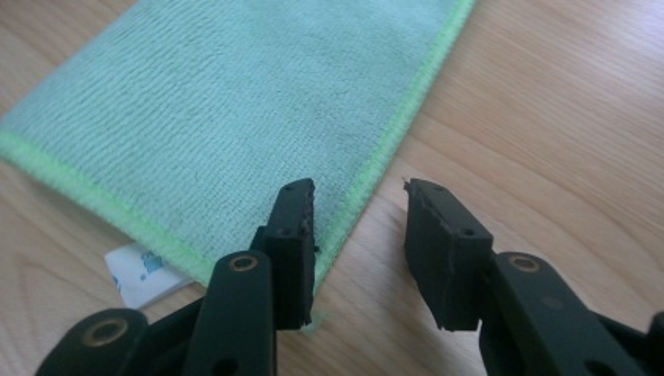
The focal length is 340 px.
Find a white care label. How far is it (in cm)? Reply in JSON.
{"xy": [140, 273], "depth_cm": 11.2}
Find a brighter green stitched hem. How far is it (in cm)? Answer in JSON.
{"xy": [407, 110], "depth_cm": 12.1}
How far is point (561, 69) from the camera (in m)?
0.137
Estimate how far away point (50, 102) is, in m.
0.117
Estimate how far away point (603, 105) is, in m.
0.130
